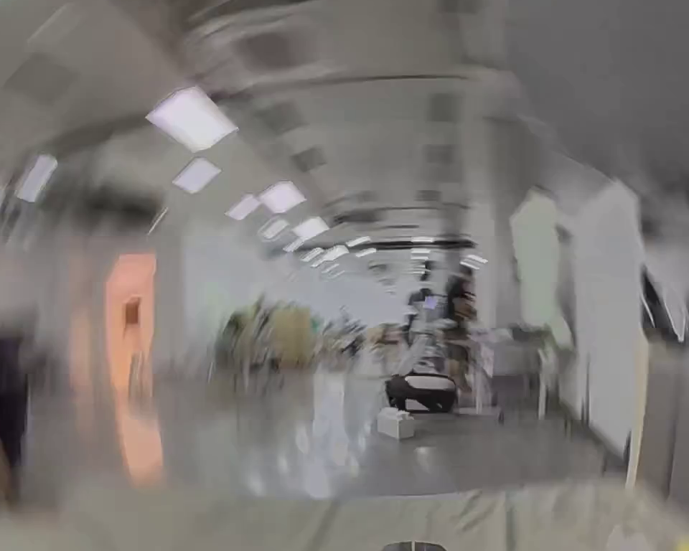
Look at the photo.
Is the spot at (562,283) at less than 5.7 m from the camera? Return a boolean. true
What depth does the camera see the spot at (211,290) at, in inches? 279.3 in
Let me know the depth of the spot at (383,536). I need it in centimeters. 64.0 cm
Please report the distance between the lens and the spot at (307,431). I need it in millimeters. 3225 mm
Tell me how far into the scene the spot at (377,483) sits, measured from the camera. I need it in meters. 2.019 m
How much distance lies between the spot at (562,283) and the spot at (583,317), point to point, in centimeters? 62.6 cm
